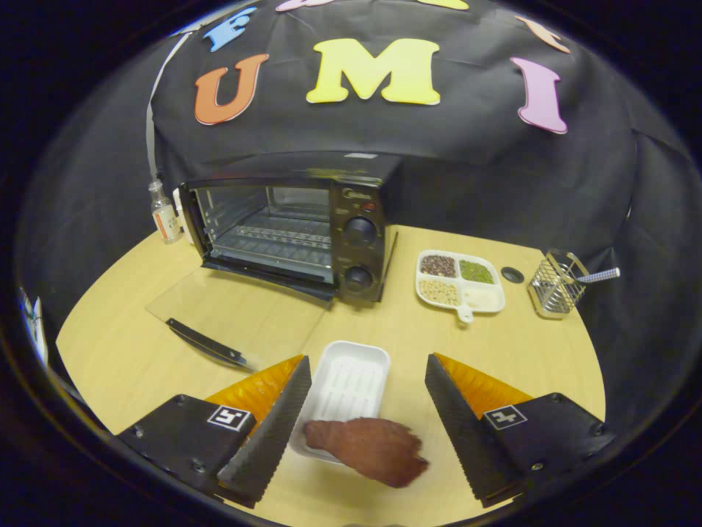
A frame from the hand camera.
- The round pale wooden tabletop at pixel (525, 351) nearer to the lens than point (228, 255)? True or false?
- True
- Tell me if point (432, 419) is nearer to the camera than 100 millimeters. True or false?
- False
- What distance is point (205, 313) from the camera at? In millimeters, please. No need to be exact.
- 326 millimeters.
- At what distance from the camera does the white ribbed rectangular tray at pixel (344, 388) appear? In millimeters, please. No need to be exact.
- The depth is 225 millimeters.
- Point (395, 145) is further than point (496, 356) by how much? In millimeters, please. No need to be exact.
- That's about 280 millimeters.
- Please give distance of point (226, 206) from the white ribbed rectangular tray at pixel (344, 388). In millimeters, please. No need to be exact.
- Close to 412 millimeters.
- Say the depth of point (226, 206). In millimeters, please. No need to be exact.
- Somewhere near 404 millimeters.
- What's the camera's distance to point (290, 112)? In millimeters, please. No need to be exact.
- It's about 525 millimeters away.
